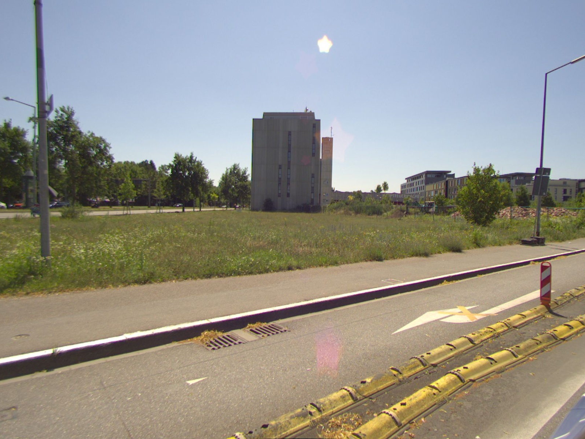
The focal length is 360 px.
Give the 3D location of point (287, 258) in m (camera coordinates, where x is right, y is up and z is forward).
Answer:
(-0.12, -0.88, 8.59)

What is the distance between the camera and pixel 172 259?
7.77m

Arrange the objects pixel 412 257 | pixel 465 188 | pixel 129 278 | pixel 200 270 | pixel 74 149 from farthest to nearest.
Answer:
pixel 74 149
pixel 465 188
pixel 412 257
pixel 200 270
pixel 129 278

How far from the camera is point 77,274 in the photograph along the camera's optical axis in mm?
6475

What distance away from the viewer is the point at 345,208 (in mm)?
72815

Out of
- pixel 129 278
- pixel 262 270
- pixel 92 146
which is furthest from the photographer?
pixel 92 146

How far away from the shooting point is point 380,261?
982 cm

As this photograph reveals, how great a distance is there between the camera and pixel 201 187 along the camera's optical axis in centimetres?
7475

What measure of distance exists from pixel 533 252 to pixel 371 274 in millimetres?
8645

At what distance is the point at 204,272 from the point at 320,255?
3267 millimetres

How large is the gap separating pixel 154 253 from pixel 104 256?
985 millimetres

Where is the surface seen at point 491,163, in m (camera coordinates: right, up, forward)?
(16.24, 4.37, 29.03)

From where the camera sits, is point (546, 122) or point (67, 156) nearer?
point (546, 122)

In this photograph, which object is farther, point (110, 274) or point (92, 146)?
point (92, 146)

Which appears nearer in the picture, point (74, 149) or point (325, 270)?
point (325, 270)

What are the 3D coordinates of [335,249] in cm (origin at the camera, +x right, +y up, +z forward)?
(127, -85, 1073)

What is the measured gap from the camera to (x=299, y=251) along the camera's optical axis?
9.83 metres

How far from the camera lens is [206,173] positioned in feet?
252

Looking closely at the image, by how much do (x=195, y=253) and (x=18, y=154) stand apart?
65217 millimetres

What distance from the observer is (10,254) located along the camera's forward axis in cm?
680

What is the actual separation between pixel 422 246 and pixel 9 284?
10303 millimetres

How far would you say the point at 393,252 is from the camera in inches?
421

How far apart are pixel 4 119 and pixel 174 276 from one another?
67.1m
